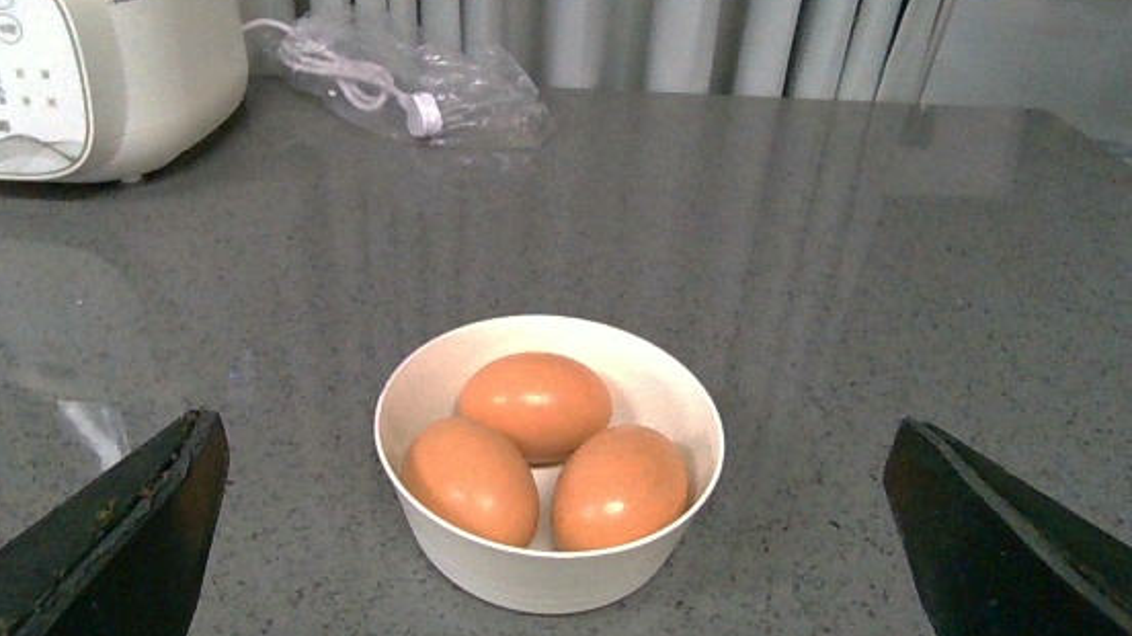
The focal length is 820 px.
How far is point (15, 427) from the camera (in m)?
0.34
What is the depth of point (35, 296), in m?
0.42
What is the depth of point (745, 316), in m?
0.42
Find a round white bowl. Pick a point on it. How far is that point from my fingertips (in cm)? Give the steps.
Where the fingertips would meet: at (541, 442), depth ~ 10.0 cm
Round white bowl: at (538, 583), depth ~ 24.7 cm
Ahead = object depth - fingertip depth = 24.7 - 10.0 = 14.7 cm
Right of the fingertips ~ 1.1 cm
Down from the fingertips ~ 7.6 cm
Straight-line distance = sqrt(ahead**2 + right**2 + down**2) = sqrt(14.7**2 + 1.1**2 + 7.6**2) = 16.6 cm
